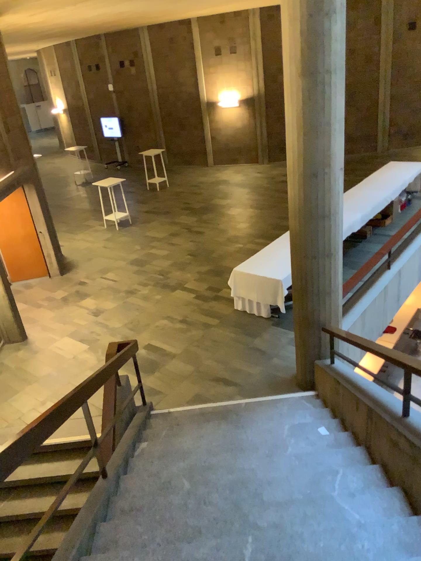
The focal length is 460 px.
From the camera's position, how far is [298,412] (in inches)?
185

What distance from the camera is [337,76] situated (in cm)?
400

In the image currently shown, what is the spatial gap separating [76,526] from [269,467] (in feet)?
4.73

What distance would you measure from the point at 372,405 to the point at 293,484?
0.79 metres

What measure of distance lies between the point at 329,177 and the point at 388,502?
2.77m

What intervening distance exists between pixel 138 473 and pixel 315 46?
378cm

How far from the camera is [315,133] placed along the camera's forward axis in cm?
417

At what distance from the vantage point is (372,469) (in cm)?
325

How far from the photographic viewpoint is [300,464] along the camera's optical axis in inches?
135

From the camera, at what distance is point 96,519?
9.91 ft

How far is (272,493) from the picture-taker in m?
3.03

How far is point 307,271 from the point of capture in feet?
15.6

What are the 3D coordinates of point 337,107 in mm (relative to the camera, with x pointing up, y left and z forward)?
(1482, -1136, 4105)

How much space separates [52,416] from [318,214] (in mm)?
3065

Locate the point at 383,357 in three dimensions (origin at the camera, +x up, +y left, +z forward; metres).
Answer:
(-0.57, -1.19, 3.16)

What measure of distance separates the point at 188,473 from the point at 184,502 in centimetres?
41

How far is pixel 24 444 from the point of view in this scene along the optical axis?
2.09m

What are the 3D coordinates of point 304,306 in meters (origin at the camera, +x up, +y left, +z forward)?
(-0.35, -1.01, 4.93)
